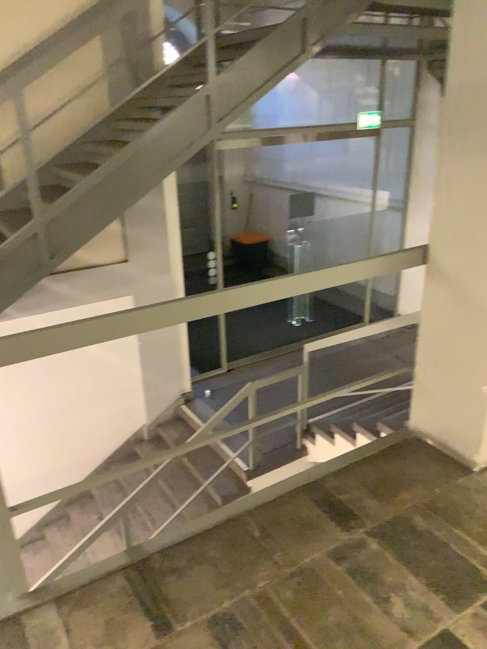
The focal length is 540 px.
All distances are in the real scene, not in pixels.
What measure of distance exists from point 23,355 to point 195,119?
275 centimetres

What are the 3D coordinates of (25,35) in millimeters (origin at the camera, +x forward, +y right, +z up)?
(4438, -1786, 2321)

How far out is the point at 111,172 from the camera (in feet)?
11.8

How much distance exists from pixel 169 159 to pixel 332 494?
102 inches

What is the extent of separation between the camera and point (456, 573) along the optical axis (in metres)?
1.79

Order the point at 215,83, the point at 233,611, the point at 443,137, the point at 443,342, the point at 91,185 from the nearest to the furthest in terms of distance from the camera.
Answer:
the point at 233,611 < the point at 443,137 < the point at 443,342 < the point at 91,185 < the point at 215,83

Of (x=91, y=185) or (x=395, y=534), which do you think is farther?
(x=91, y=185)

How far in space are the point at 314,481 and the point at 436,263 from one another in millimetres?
1037

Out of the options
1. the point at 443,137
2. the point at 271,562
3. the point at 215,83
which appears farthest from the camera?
the point at 215,83

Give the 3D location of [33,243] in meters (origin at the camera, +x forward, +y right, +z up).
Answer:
(3.49, -1.36, 0.48)

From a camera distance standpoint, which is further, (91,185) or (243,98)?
(243,98)

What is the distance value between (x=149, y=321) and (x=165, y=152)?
95.7 inches

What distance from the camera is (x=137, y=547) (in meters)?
1.91

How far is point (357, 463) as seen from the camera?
2332 millimetres

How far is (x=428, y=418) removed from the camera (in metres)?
2.43

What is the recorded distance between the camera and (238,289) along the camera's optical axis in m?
1.88

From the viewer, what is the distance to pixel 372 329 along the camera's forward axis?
4.14 metres

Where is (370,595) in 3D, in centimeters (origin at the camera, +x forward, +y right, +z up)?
(173, 41, -89)

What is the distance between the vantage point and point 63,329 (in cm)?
160

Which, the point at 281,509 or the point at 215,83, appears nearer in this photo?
the point at 281,509

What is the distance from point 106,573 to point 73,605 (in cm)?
15

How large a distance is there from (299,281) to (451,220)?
2.29ft

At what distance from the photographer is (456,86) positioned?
6.53ft
